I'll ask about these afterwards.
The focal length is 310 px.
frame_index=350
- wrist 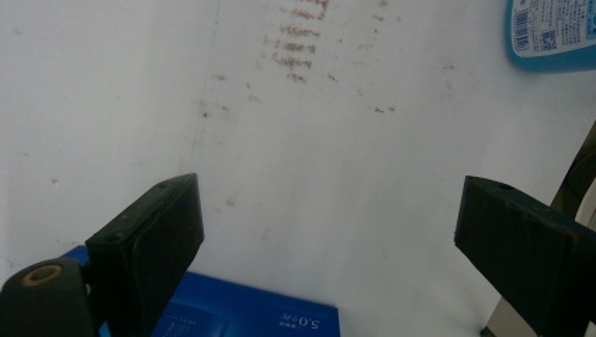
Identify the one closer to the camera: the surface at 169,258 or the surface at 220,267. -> the surface at 169,258
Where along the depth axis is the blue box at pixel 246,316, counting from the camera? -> 9.7in
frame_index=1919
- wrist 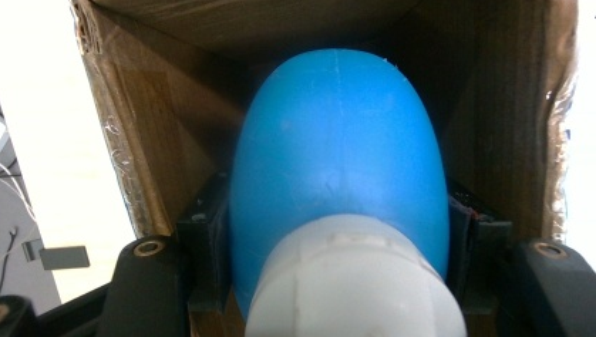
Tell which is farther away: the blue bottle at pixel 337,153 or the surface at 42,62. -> the surface at 42,62
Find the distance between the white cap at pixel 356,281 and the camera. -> 1.9in
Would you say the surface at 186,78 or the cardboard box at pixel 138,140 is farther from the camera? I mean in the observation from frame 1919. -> the surface at 186,78
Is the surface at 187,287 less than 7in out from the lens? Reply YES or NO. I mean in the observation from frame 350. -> NO
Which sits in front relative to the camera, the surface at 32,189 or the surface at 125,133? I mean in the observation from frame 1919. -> the surface at 125,133
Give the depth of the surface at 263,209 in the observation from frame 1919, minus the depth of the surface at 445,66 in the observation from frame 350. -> -6.3in
